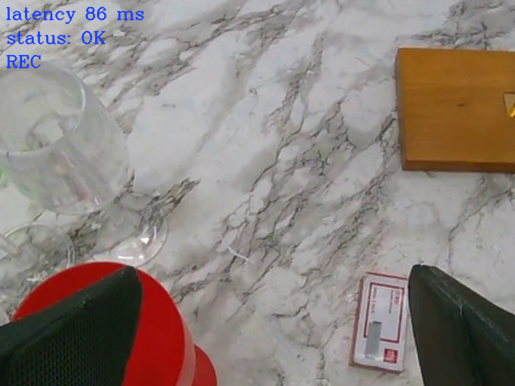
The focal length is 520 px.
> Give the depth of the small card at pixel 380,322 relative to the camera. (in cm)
37.9 centimetres
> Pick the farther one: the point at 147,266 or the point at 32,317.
the point at 147,266
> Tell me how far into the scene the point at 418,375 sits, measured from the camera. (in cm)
37.6 centimetres
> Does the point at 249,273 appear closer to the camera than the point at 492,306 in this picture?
nope
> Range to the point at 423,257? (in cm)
41.4 centimetres
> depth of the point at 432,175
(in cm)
44.4 centimetres
